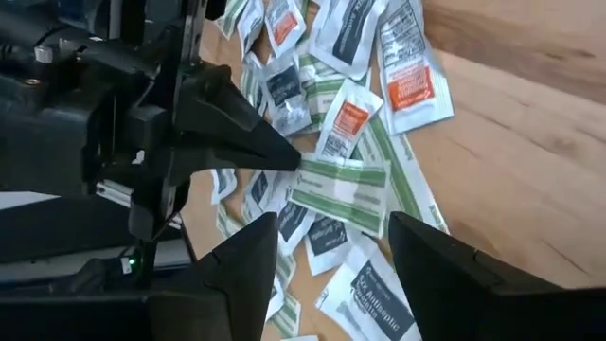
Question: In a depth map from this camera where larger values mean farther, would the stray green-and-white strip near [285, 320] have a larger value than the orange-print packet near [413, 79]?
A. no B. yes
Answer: B. yes

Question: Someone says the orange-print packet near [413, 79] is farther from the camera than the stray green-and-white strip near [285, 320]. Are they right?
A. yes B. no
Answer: B. no

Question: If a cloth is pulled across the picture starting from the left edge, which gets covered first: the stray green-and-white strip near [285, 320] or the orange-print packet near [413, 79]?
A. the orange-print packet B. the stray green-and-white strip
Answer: B. the stray green-and-white strip

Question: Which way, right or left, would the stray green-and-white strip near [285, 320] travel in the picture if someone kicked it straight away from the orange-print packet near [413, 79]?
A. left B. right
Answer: A. left

